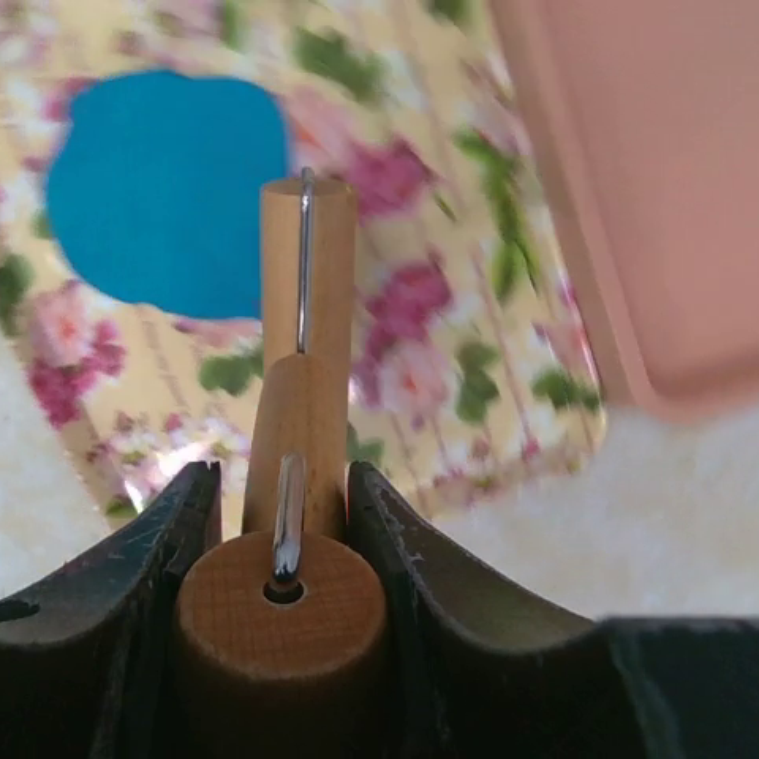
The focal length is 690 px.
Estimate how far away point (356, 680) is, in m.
0.083
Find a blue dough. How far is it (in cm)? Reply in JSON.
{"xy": [174, 151], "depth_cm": 26.5}
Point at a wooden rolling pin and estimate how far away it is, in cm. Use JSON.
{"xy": [280, 601], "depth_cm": 9.2}
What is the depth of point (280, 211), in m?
0.201
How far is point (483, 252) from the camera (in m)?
0.274
